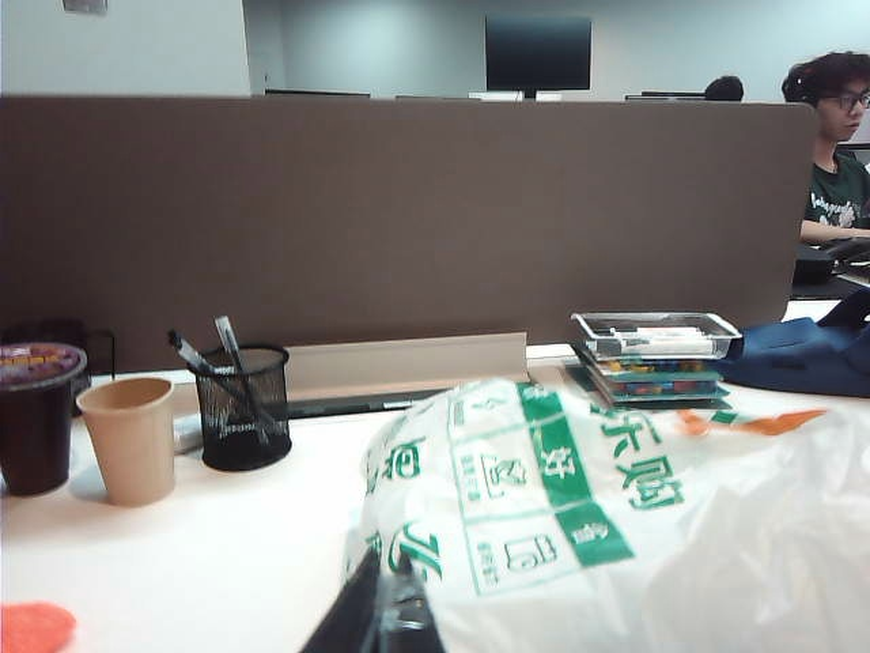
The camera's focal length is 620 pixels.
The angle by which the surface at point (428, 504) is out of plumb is 46°.
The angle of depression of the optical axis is 17°.
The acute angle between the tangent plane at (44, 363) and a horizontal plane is 8°.
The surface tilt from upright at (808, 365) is 16°.
